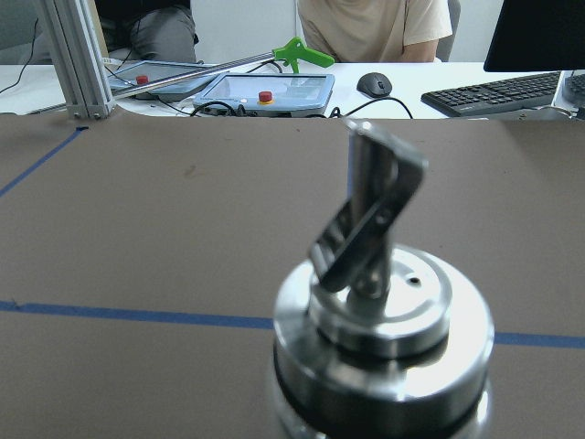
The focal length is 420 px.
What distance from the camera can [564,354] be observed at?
11.13 inches

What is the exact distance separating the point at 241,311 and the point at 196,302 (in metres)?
0.039

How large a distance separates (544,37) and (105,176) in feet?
2.206

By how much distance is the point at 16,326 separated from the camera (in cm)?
31.8

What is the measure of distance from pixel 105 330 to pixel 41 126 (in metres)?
0.472

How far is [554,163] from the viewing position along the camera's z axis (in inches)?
19.77

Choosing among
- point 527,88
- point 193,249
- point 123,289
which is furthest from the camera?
point 527,88

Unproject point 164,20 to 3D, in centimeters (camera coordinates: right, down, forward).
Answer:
(-45.3, -69.6, 148.7)

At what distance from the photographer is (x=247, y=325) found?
1.029 feet

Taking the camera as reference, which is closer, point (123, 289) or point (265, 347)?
point (265, 347)

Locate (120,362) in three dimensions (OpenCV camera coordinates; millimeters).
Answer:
(-119, 99, 289)

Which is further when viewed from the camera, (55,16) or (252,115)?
(252,115)

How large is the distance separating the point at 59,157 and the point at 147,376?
393mm

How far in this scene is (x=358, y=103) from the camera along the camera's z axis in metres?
0.955

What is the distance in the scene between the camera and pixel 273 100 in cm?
92.1

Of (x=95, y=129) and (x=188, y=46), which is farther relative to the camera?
(x=188, y=46)

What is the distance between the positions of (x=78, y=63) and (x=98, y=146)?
0.431 ft

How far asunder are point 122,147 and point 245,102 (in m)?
0.389

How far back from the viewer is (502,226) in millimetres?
403

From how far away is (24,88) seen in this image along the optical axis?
1.165 metres

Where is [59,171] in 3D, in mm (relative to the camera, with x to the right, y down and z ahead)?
(-290, -58, 524)

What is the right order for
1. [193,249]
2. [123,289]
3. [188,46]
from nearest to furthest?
[123,289] < [193,249] < [188,46]

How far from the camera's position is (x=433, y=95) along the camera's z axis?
0.947 m
